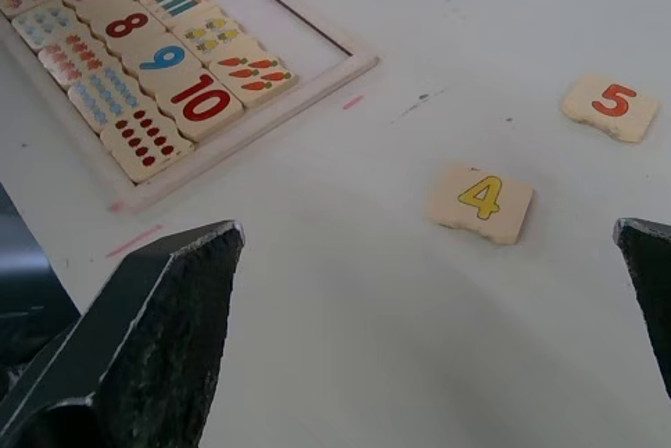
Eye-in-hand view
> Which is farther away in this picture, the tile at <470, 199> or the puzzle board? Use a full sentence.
Seen from the camera, of the tile at <470, 199> and the puzzle board the further one is the puzzle board.
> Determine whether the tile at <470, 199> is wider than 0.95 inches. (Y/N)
Y.
